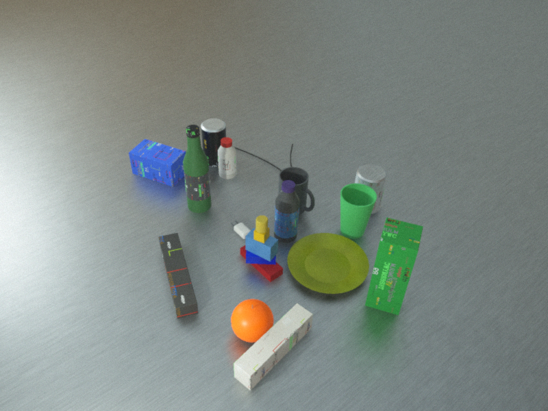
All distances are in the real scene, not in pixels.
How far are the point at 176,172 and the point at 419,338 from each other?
72.8 cm

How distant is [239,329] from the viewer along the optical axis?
980mm

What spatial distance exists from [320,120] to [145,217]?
0.656 m

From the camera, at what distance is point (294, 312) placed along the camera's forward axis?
1.018 m

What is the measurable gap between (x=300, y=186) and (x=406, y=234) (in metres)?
0.336

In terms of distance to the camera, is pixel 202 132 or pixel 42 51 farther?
pixel 42 51

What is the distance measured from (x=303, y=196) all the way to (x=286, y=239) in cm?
12.0

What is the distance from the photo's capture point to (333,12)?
2.314 meters

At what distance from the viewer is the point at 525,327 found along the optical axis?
1064 mm

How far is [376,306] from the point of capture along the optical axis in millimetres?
1084

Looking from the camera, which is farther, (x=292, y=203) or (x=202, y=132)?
(x=202, y=132)

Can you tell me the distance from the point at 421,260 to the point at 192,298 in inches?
20.88

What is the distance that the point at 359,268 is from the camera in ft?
3.800

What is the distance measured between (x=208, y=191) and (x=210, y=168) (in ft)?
0.574

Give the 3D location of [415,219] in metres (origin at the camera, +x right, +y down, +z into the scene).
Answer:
(0.356, 0.035, 1.301)

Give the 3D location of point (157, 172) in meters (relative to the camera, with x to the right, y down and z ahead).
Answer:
(-0.306, -0.086, 1.361)

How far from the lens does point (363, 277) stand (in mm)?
1133

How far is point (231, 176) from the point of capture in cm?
139.9

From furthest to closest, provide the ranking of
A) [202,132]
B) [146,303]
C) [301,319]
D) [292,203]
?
[202,132] → [292,203] → [146,303] → [301,319]

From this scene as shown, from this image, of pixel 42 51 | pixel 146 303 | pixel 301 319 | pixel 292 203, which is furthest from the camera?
pixel 42 51

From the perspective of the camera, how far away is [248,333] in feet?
3.199

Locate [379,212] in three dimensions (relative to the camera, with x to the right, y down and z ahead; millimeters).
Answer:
(268, 17, 1319)
